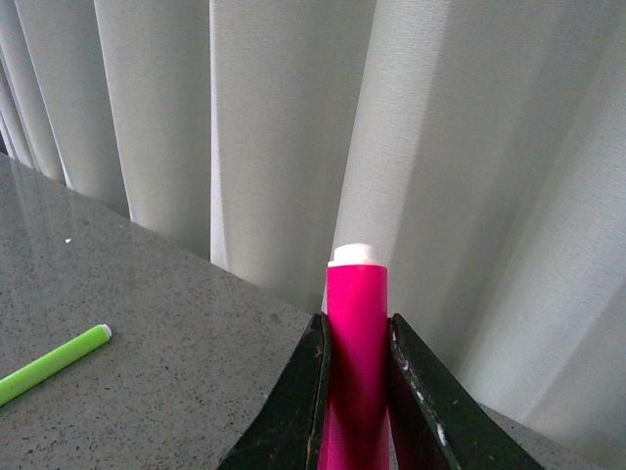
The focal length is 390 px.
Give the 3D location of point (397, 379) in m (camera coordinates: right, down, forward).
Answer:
(0.017, 0.027, 0.076)

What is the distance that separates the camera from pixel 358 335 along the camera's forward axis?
0.088 meters

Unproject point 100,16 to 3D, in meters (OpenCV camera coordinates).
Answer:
(-0.194, -0.204, 0.352)

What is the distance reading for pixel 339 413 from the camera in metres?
0.088

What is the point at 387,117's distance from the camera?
0.842 ft

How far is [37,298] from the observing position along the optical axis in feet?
1.166

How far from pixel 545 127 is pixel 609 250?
10.1cm

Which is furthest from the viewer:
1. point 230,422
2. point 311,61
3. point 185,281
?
point 185,281

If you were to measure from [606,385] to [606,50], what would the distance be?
0.757 ft

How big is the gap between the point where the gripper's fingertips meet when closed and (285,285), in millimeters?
336

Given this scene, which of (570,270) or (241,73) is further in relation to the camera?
(241,73)

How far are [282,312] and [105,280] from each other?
18.1 centimetres

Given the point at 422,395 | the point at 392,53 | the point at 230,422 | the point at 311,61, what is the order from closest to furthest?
the point at 422,395 < the point at 392,53 < the point at 230,422 < the point at 311,61

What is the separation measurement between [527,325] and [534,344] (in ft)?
0.046

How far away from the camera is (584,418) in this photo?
0.305 meters

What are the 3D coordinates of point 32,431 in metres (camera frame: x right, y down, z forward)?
(-0.183, 0.125, 0.252)

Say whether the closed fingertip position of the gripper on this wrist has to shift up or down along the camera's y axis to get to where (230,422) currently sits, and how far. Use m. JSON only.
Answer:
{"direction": "down", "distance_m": 0.107}

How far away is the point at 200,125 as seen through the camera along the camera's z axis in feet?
1.336

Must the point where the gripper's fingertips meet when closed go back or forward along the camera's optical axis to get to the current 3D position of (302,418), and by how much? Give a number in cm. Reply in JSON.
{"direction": "back", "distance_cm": 3.7}

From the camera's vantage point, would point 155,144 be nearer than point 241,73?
No

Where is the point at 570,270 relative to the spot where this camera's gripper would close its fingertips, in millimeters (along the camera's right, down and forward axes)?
(153, -3, 141)

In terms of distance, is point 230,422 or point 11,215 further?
point 11,215

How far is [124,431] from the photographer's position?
0.849 ft

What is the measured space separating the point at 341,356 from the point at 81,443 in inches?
9.72

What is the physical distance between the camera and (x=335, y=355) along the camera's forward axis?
90mm

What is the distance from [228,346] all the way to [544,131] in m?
0.298

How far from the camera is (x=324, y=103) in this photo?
32.6 cm
